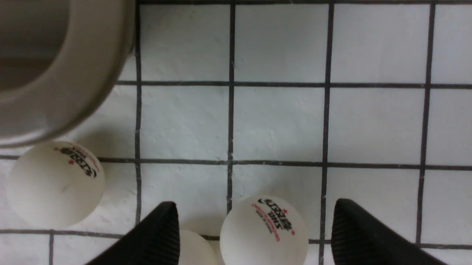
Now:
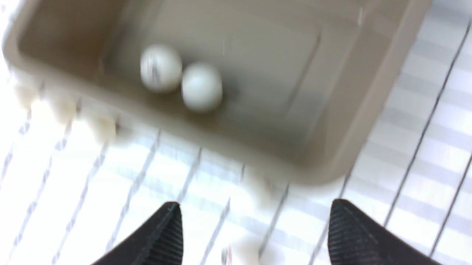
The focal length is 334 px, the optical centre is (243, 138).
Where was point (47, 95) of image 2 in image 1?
out of view
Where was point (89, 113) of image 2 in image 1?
out of view
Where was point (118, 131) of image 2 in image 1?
out of view
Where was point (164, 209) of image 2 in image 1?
on the gripper
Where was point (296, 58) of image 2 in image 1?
out of view
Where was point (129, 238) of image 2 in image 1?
on the gripper
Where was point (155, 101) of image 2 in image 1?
out of view
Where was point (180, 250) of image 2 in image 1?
on the gripper
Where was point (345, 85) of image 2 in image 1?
out of view
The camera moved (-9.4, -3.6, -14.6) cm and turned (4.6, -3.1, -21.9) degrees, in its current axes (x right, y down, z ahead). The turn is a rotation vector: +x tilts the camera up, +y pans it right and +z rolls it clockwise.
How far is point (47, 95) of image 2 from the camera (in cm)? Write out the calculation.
Same point in image 1: out of view, so can't triangulate
Depth by eye ≈ 35.9 cm
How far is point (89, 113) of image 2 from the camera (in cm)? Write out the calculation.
Same point in image 1: out of view, so can't triangulate
Depth by eye ≈ 33.9 cm
